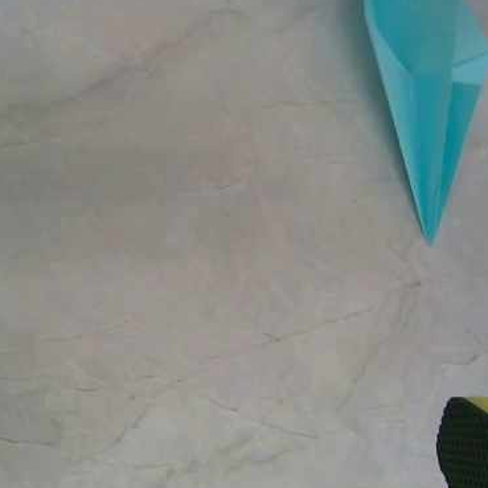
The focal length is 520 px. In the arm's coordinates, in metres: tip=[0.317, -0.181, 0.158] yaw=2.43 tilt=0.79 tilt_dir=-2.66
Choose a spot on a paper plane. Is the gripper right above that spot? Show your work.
Paper plane: pixel (433, 69)
Where the gripper would land: (67, 396)
Gap right in the picture ≈ 0.192 m
Gap up in the picture ≈ 0.175 m
Picture right, in the arm's axes = (cos(yaw), sin(yaw)) = (cos(2.43), sin(2.43)) = (-0.757, 0.653)
Picture up, in the arm's axes = (-sin(yaw), cos(yaw)) = (-0.653, -0.757)
Move = gap right × picture right + gap up × picture up = 0.192 × (-0.757, 0.653) + 0.175 × (-0.653, -0.757) = (-0.260, -0.007) m
New position = tip + move = (0.317, -0.181) + (-0.260, -0.007) = (0.057, -0.188) m
Length of the move = √((-0.260)² + (-0.007)²) = 0.260 m
Lined up (within 0.02 m)? 0.260 ≥ 0.02, so no
